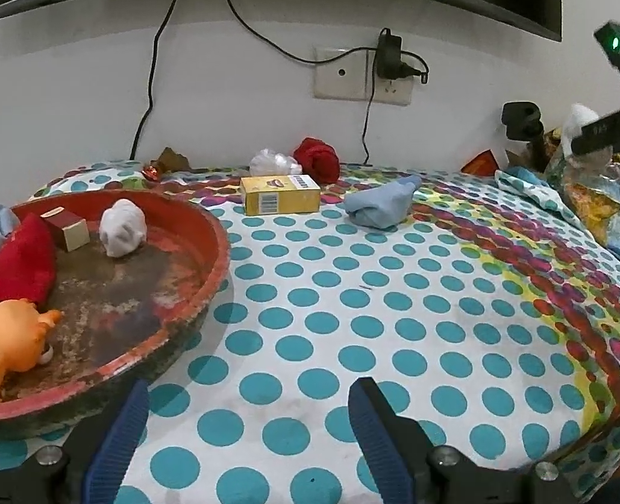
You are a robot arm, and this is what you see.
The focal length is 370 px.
Question: Camera-wise, the red round tray near (192, 310) or the yellow box near (281, 195), which is closer? Answer in a sentence.
Answer: Between the red round tray near (192, 310) and the yellow box near (281, 195), the one that comes first in depth is the red round tray.

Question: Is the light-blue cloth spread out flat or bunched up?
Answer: The light-blue cloth is bunched up.

Question: How far does the spot near (316, 158) sit from the white ball near (272, 160)? Answer in a sentence.
Answer: Going straight from the white ball near (272, 160) to the spot near (316, 158) covers 62 mm.

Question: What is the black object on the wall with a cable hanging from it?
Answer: A plug or power adapter

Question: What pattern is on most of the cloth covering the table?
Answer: Teal dots on white

Question: Tell me the distance from the camera to the dotted cloth near (373, 322). Answer in a sentence.
Answer: The photo places the dotted cloth near (373, 322) at a depth of 265 mm.

Question: What's the camera depth reading for the point at (517, 325)? Answer in a sentence.
Answer: The point at (517, 325) lies at roughly 273 mm from the camera.

